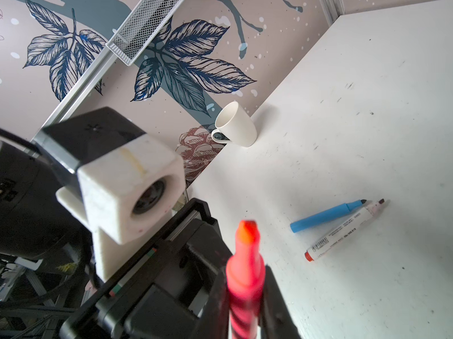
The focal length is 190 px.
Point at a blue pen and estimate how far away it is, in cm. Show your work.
Position in the image: (339, 211)
Edges: (291, 229), (365, 201)
Span in the image = sqrt((365 - 291)^2 + (229 - 201)^2) = 79 px
Real span: about 11.7 cm
Depth = focal length * real span / span in the image = 190 * 11.7 / 79 = 28.1 cm
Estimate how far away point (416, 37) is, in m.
0.364
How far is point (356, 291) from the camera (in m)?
0.238
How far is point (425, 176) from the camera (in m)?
0.251
